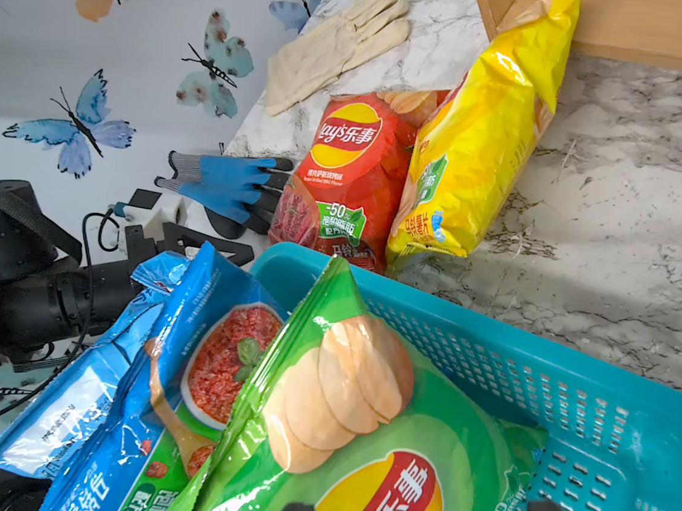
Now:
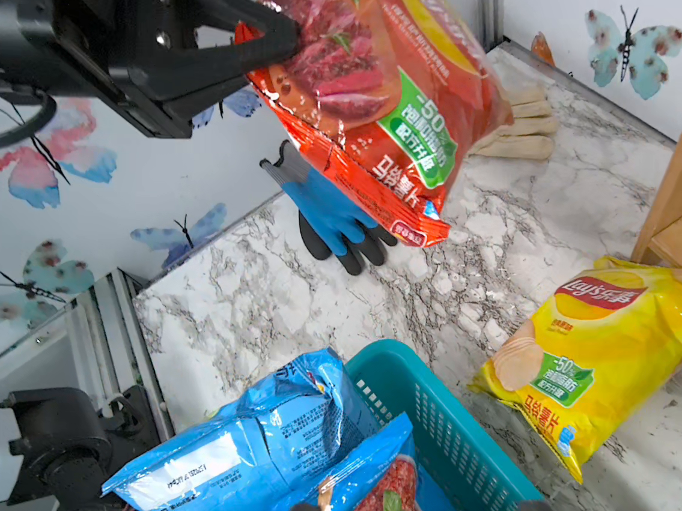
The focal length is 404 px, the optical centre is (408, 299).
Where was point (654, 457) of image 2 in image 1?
[584, 238]
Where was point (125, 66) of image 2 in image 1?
moved
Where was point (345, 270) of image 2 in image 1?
[257, 233]
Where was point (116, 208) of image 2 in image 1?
hidden
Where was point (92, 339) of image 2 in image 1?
hidden
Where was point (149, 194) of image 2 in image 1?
hidden
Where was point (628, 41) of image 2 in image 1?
out of view
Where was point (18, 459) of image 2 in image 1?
out of view
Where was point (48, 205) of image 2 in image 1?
out of view
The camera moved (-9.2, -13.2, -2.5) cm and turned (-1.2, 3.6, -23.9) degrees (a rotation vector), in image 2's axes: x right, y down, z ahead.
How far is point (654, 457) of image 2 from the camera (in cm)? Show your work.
Same point in image 1: (584, 238)
Lens distortion: small, but non-square pixels can throw off triangulation
Estimated depth ≈ 37.5 cm
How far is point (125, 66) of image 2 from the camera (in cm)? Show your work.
Same point in image 1: it moved, so can't triangulate
Estimated depth ≈ 17.8 cm
